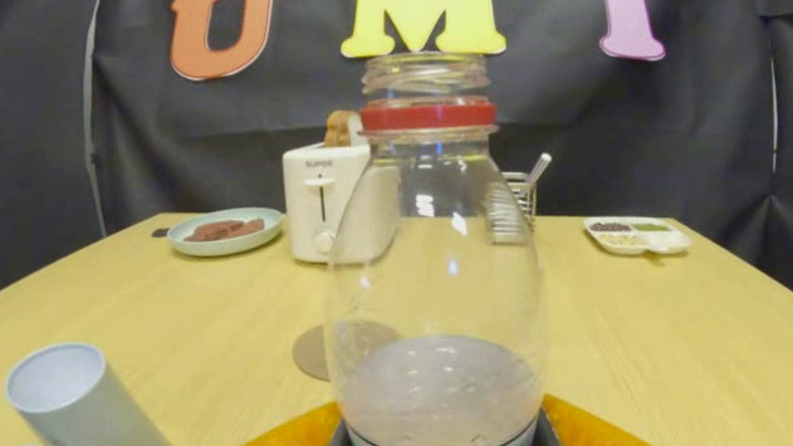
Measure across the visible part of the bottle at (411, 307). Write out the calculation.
Physical span ≈ 5.4 cm
Edges: (327, 307), (542, 307)
Span in the image = 542 − 327 = 215 px
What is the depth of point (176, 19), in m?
0.764
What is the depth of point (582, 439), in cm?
10.6
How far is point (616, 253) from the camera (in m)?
0.505
